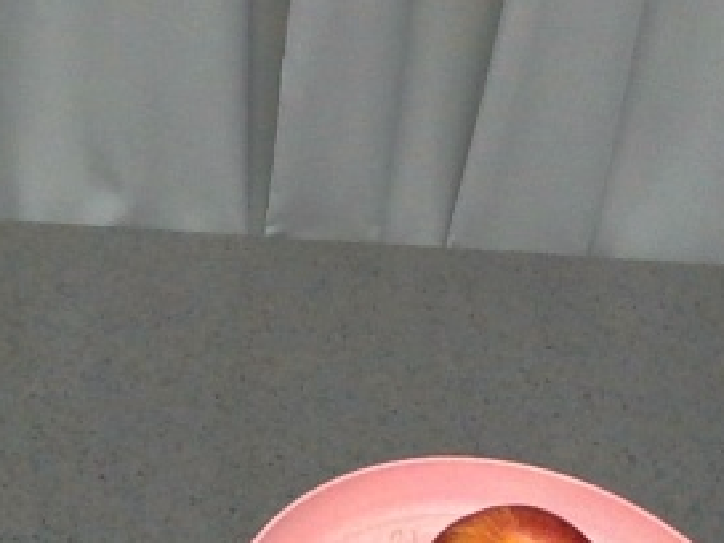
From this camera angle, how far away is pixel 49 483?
1.659 ft

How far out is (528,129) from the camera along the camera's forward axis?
0.71 meters

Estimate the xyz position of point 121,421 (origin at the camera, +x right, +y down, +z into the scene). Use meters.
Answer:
(-0.128, 0.080, 0.553)

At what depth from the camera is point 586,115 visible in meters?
0.70

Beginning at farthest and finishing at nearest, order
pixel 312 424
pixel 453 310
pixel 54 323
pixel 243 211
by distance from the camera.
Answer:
pixel 243 211 → pixel 453 310 → pixel 54 323 → pixel 312 424

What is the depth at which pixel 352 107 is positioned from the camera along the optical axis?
27.53 inches

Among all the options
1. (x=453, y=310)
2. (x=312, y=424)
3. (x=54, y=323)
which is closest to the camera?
(x=312, y=424)

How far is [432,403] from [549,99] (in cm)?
22.4

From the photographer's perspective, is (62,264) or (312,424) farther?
(62,264)

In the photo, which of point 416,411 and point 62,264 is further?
point 62,264

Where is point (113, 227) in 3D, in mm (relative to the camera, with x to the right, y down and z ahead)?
(-176, -31, 740)

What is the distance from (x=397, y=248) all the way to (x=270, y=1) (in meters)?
0.19

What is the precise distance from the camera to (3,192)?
73.5 centimetres

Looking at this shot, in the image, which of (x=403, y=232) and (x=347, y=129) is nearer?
(x=347, y=129)

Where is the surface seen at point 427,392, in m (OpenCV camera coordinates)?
(0.036, 0.069, 0.603)

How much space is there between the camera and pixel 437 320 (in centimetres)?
67.0

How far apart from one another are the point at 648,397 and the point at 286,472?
223 millimetres

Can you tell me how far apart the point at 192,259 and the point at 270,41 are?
151mm

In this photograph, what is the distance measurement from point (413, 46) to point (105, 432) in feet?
1.04

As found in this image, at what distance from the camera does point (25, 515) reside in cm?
48.4

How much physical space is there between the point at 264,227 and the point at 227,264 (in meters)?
0.05

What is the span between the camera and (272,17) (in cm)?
68.4

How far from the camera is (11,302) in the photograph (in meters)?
0.64
